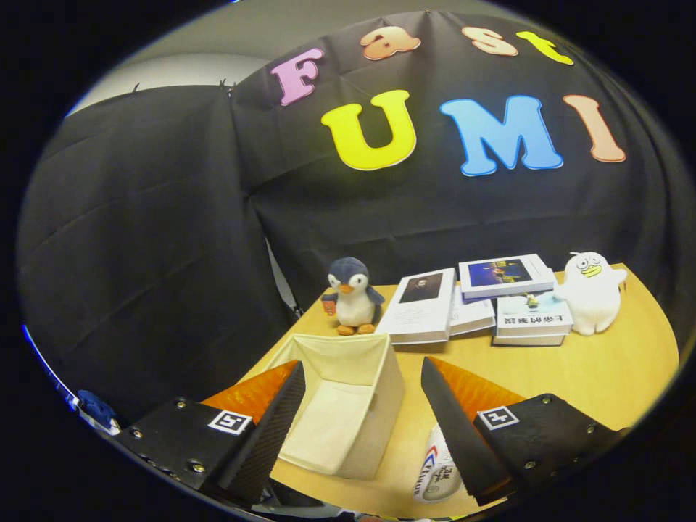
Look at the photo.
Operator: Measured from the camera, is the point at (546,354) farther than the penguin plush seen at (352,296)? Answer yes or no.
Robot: no
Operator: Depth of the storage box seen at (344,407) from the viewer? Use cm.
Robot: 40.7 centimeters.
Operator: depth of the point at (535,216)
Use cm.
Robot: 58.1 centimeters, roughly.
